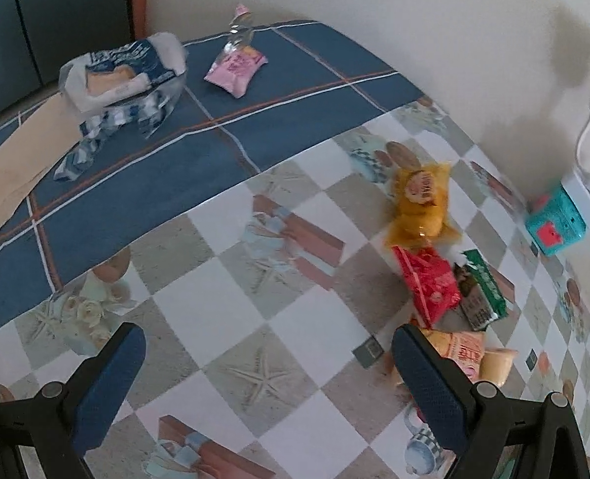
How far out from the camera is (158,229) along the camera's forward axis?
0.23 m

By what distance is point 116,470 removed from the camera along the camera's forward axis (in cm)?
14.1

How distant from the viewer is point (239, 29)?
0.32m

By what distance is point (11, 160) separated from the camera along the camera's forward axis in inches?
8.52

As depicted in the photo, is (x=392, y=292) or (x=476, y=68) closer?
(x=392, y=292)

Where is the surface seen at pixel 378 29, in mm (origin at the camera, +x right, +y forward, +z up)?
(163, 446, 385)

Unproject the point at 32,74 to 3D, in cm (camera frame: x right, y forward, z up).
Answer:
(-96.4, 68.2, 63.5)

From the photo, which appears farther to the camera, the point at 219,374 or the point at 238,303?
the point at 238,303

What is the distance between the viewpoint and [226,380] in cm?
19.7

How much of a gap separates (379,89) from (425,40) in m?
0.14

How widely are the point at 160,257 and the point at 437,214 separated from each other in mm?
247

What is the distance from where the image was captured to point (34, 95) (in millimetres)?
759

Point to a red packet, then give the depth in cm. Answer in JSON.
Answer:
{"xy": [428, 284], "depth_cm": 22.2}

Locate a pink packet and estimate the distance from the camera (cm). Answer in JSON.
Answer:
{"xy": [236, 68], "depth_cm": 31.4}

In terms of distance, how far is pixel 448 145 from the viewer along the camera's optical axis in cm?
39.9

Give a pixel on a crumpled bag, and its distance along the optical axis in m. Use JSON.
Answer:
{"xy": [125, 73], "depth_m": 0.271}

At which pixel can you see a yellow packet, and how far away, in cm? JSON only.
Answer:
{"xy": [419, 206], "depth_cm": 26.7}

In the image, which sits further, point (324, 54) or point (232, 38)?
point (324, 54)

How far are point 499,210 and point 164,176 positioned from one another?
0.43m

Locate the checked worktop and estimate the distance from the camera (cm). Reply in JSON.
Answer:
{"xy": [229, 286], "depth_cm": 22.9}

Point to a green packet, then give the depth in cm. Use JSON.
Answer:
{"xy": [483, 291], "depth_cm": 23.9}

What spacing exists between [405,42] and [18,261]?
0.62 meters

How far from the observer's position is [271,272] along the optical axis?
0.801ft
